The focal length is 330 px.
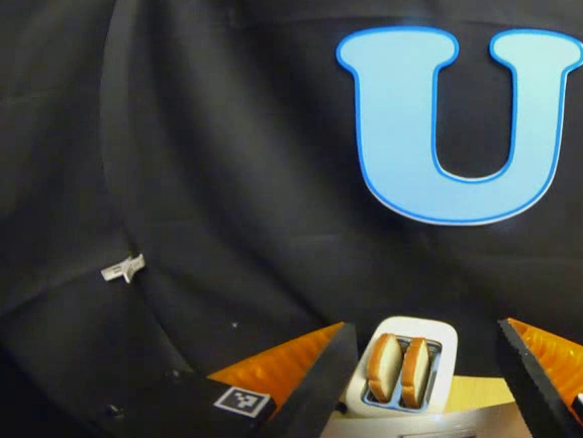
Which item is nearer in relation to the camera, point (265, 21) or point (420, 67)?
point (420, 67)

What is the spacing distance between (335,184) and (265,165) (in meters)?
0.119

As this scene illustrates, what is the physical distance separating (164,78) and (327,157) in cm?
36.2

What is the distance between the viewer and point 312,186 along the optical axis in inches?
19.15

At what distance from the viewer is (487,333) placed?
17.91 inches

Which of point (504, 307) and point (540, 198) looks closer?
point (540, 198)

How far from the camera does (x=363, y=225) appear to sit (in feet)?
1.555

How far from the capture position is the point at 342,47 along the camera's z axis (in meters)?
0.378

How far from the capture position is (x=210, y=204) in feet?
1.904

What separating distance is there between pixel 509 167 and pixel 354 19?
31.4 cm

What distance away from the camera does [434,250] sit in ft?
1.430

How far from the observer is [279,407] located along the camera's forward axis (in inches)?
3.59

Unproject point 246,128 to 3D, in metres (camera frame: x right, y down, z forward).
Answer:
(-0.079, -0.153, 0.492)

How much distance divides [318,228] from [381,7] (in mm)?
377

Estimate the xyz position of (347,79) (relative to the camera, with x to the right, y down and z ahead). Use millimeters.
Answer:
(64, -212, 396)

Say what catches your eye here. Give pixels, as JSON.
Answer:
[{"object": "toaster", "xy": [404, 367]}]

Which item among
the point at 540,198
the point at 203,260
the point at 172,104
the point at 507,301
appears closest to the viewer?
the point at 540,198

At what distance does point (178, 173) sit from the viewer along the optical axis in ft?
1.915
